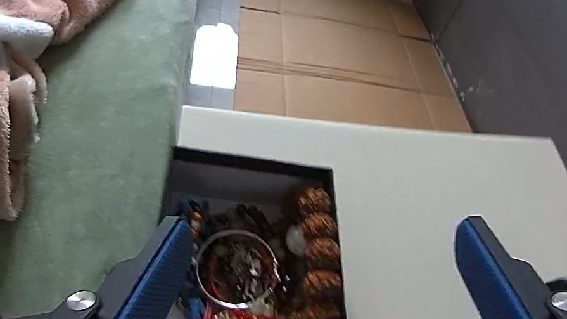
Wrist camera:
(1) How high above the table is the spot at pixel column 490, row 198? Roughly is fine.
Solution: ~0.00 meters
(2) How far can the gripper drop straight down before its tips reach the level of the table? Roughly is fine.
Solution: ~0.14 meters
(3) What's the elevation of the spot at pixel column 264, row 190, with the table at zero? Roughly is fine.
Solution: ~0.03 meters
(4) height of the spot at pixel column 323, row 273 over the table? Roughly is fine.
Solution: ~0.07 meters
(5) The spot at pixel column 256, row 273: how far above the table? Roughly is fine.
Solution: ~0.02 meters
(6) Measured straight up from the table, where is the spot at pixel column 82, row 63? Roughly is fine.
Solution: ~0.00 meters
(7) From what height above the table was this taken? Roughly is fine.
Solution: ~0.26 meters
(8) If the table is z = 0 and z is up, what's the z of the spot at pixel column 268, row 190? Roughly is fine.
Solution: ~0.03 meters
